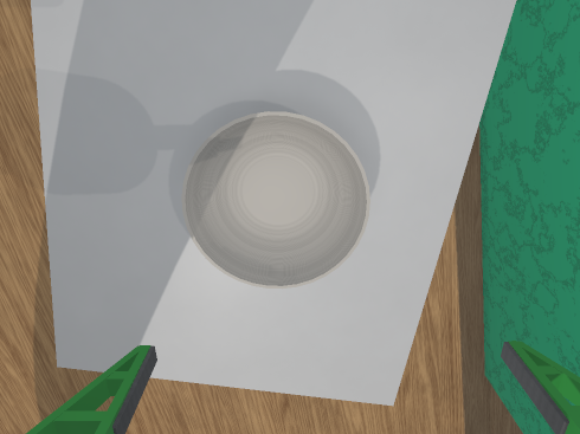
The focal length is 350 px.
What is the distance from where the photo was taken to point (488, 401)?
1.293 m

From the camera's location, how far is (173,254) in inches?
14.33

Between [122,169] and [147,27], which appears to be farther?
[122,169]

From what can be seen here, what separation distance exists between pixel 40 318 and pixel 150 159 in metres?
0.232

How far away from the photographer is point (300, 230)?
0.347 metres

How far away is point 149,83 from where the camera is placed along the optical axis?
0.301 meters

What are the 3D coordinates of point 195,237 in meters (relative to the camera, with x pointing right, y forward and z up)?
(-0.083, 0.308, -0.017)

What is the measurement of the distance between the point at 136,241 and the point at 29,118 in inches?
5.87

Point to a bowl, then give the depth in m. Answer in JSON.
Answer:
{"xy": [276, 200], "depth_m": 0.337}

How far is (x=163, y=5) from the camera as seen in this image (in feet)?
0.910

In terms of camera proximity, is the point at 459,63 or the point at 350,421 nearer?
the point at 459,63

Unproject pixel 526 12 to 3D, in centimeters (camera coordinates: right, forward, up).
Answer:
(46.5, 66.4, 40.5)

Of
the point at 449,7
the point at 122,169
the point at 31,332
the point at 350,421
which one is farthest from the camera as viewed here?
the point at 350,421

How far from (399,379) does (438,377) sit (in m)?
0.046

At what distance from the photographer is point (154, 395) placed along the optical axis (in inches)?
17.21

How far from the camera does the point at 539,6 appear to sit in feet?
2.058

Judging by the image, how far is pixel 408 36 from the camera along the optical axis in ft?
0.938

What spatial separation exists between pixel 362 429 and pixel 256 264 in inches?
10.93
